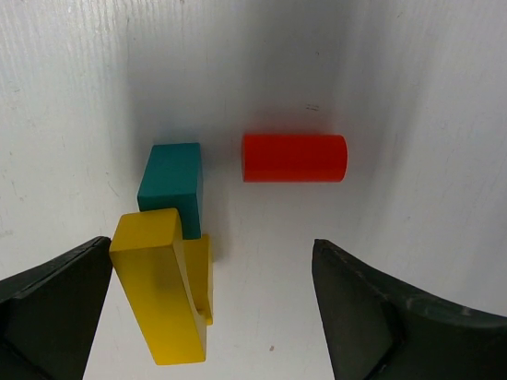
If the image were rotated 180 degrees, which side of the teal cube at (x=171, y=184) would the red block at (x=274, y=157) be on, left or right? left
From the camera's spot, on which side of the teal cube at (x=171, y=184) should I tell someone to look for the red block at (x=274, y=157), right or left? right
